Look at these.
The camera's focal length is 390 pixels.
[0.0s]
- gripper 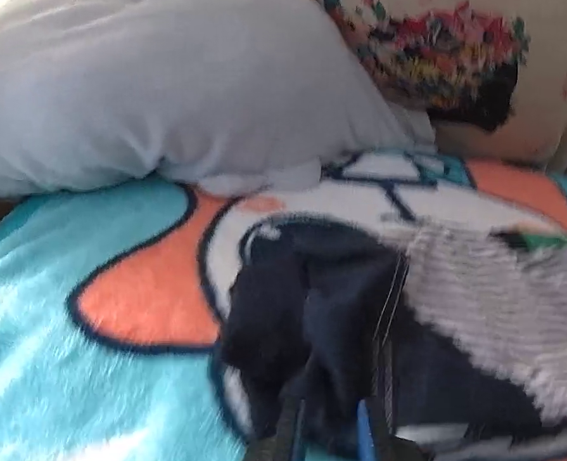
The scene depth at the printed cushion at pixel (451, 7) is 26.2 cm.
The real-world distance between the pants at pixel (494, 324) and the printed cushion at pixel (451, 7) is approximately 25.3 cm.
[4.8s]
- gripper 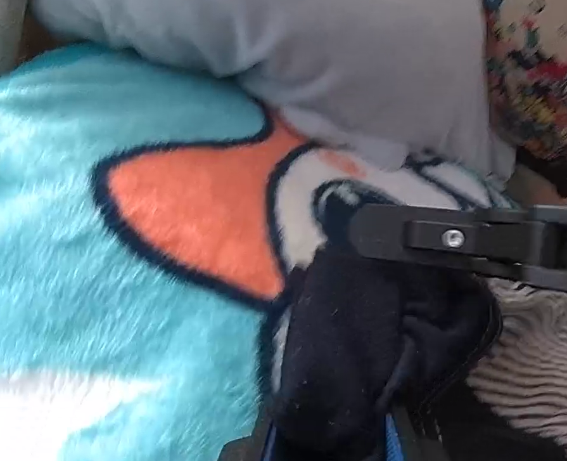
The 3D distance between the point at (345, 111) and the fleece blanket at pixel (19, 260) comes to 21.7 cm.
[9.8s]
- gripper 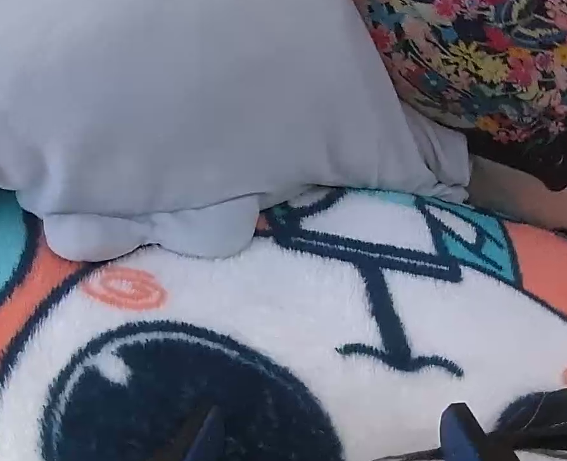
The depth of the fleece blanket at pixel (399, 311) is 16.4 cm.
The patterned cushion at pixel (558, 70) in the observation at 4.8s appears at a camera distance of 23.8 cm.
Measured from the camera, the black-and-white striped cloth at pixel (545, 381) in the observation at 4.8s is 16.0 cm away.
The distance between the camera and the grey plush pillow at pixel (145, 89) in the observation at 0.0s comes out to 24.8 cm.
